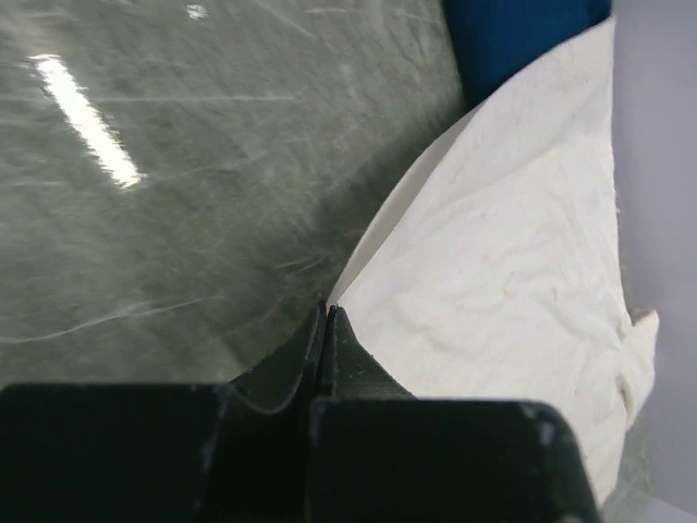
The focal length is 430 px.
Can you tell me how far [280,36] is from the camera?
0.243 meters

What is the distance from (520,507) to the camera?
29 mm

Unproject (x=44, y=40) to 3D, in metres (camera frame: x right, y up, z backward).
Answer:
(-0.130, 0.096, -0.180)

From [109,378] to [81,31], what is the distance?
16.5 cm

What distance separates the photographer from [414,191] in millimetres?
285

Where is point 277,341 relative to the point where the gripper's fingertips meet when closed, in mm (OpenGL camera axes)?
(-39, -32, -123)

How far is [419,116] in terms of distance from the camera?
12.47 inches

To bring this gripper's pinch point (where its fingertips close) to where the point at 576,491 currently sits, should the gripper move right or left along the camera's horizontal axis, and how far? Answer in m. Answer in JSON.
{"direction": "right", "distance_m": 0.022}

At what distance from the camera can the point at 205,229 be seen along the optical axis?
23.4 cm

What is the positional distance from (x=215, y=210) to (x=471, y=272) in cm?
22.1

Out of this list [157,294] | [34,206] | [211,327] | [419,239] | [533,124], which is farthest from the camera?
[533,124]

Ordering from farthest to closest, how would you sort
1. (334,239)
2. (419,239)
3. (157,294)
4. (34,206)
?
(419,239)
(334,239)
(157,294)
(34,206)

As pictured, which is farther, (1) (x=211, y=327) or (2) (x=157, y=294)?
(1) (x=211, y=327)

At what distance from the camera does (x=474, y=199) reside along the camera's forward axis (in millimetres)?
346

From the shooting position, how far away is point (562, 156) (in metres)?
0.409

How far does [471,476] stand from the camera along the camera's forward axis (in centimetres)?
3.0

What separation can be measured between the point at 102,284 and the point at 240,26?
153mm

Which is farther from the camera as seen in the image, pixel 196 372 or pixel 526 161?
pixel 526 161

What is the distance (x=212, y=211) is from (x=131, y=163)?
0.153 feet

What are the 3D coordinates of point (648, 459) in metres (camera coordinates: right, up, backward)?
(0.574, -0.371, -0.802)

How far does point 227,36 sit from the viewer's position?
22.5cm

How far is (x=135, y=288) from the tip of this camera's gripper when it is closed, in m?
0.123

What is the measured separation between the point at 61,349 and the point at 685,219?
2.101ft

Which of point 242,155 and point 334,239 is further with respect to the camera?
point 334,239

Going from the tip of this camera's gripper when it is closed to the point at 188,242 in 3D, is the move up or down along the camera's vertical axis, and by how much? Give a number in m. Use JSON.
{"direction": "up", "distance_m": 0.029}

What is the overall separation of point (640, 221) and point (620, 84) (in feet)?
0.598

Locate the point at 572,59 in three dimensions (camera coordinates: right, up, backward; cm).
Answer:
(19.5, 17.7, -36.5)
